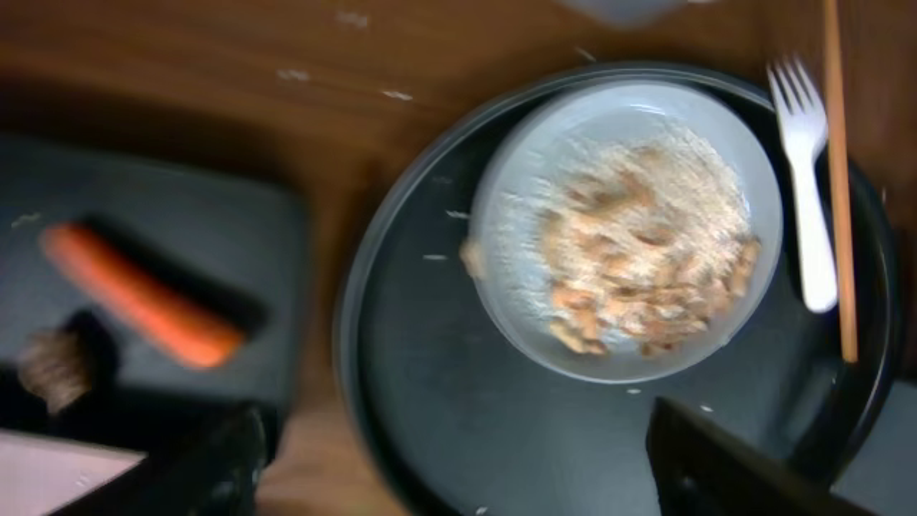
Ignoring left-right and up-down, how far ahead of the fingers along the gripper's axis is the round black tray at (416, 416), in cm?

17.7 cm

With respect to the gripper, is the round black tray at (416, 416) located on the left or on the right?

left

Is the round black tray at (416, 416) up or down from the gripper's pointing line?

down

